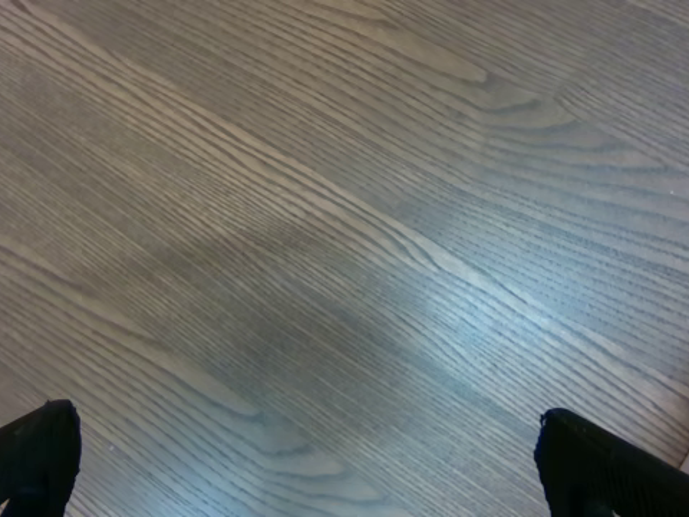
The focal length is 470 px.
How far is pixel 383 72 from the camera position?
33.6cm

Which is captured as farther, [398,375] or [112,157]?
[112,157]

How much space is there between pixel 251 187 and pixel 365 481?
0.712 ft

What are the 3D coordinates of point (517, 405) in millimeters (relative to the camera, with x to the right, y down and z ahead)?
(112, 96, 311)

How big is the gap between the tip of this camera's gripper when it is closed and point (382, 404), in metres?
0.232

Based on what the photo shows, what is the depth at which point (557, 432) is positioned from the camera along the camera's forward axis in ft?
0.301

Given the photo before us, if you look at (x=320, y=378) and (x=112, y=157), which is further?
(x=112, y=157)

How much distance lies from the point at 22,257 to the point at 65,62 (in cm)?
15.6

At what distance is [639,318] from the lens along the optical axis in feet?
1.024

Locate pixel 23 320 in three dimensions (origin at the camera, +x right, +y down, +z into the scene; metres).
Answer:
(-0.242, 0.047, 0.334)

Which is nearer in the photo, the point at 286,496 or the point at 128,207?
the point at 286,496

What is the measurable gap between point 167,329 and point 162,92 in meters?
0.178

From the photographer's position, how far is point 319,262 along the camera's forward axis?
0.326m

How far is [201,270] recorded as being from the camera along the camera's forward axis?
33.0 cm

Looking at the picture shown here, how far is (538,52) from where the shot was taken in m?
0.331

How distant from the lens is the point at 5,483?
0.069 m

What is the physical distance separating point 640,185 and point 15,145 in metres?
0.457

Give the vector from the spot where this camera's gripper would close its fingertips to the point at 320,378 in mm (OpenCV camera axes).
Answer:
(-9, 48, 224)

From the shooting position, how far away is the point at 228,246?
330 mm

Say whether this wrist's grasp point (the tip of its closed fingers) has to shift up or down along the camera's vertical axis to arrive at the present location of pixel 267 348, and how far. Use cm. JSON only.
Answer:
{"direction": "down", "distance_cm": 2.8}

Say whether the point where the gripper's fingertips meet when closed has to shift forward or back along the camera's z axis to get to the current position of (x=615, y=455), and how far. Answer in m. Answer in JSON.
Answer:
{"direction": "back", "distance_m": 0.019}

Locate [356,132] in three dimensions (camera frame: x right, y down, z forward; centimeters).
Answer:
(0.8, -8.9, 33.3)

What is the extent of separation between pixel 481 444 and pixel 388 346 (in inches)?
3.41

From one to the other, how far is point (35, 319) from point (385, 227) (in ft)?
0.882

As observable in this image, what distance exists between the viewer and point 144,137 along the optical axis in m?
0.341
